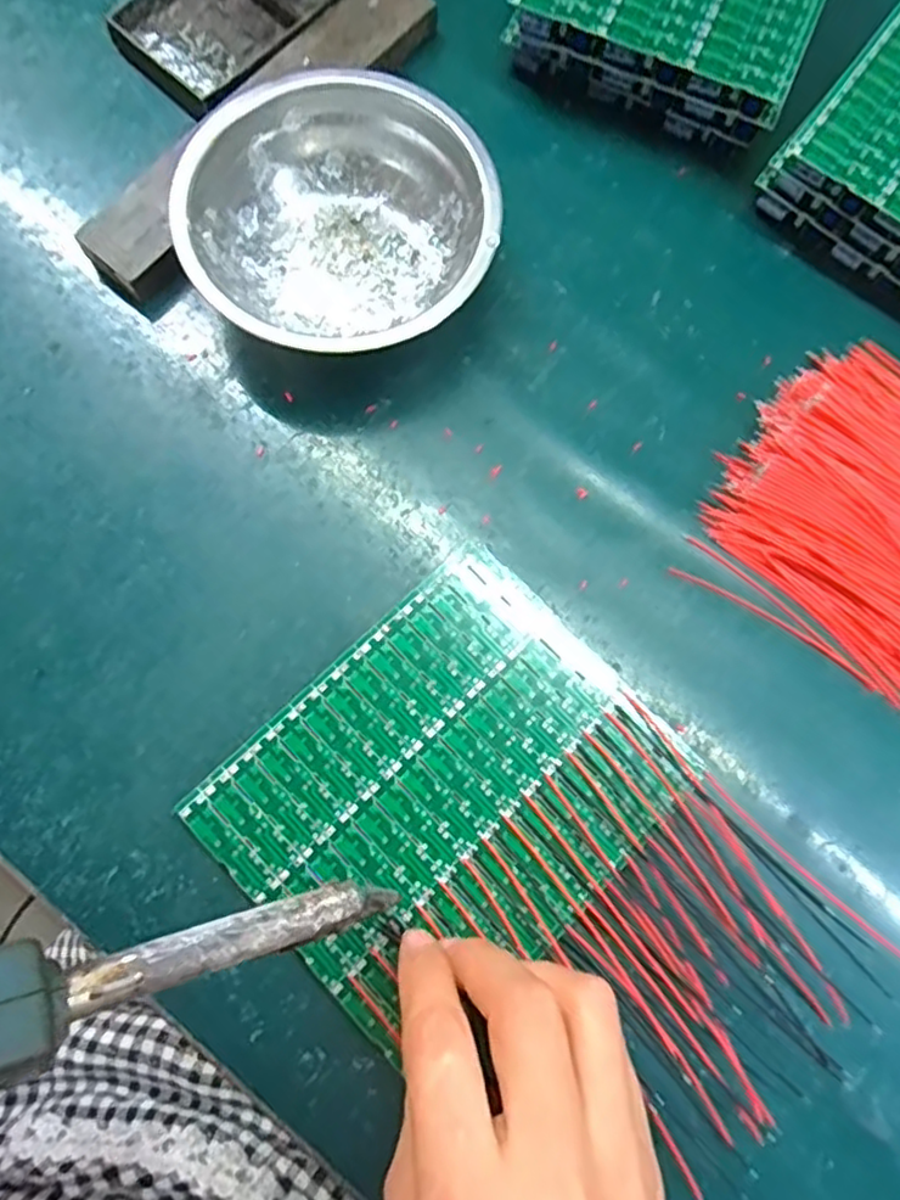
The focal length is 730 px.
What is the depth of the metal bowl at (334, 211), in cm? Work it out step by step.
Edges: (168, 211), (503, 211)
Actual size ≈ 14.2 cm
Apparent size = 503 - 168 = 335 px
Distance = focal length · actual size / apparent size = 730 · 14.2 / 335 = 30.9 cm
